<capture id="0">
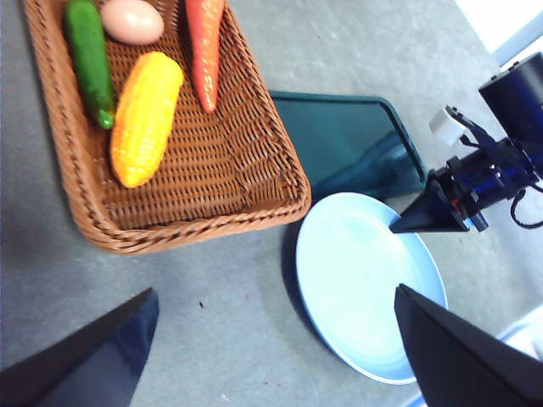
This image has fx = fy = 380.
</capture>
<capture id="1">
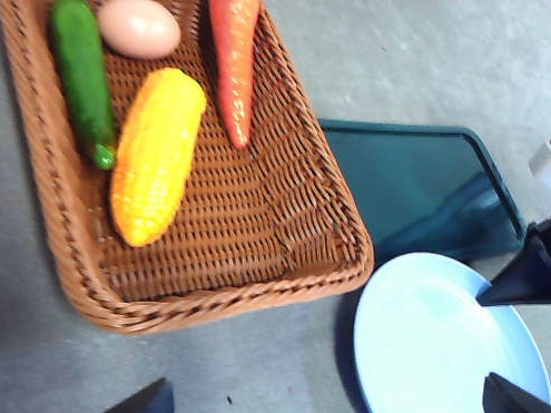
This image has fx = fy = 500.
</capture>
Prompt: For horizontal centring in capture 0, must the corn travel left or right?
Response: Right.

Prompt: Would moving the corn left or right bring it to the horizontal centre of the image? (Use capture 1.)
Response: Right.

